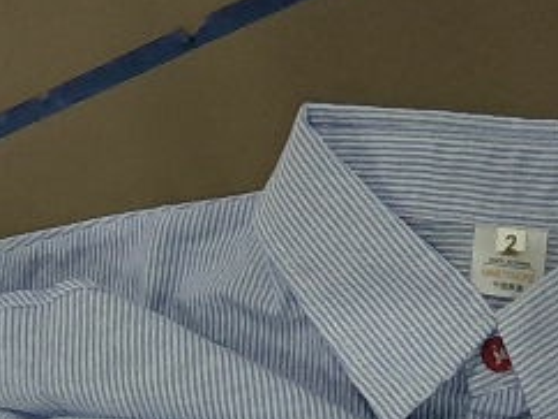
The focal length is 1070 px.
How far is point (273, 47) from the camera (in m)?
0.389
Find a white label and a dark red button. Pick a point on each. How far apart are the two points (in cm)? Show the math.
White label: at (508, 252), depth ≈ 34.8 cm
Dark red button: at (494, 353), depth ≈ 34.8 cm
Offset across the image ≈ 3.3 cm
Depth offset = 34.8 - 34.8 = 0.0 cm
Straight-line distance = √(offset across the image² + depth offset²) = √(3.3² + 0.0²) = 3.3 cm
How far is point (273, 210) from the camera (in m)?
0.380
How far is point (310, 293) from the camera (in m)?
0.373
